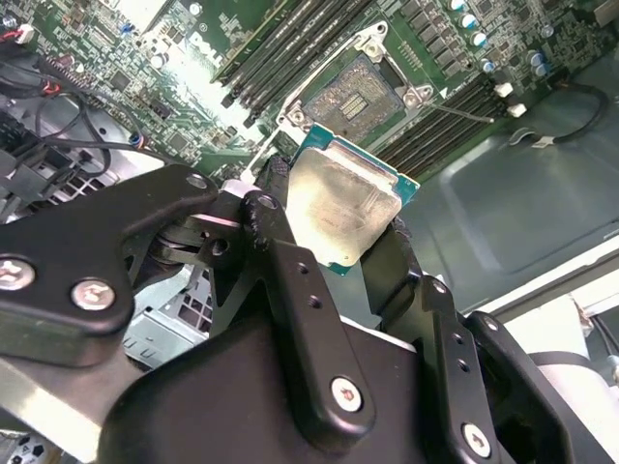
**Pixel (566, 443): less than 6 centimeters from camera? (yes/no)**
No

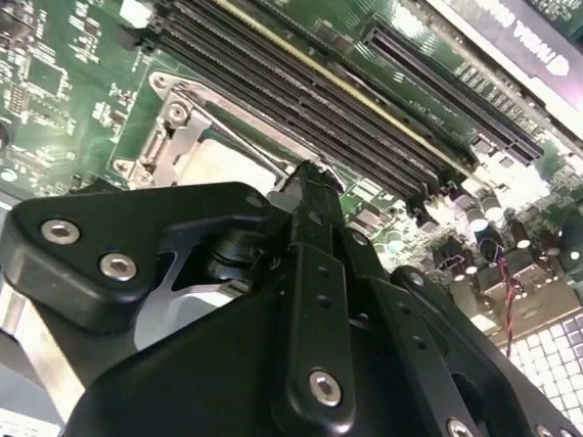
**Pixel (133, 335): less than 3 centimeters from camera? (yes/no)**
No

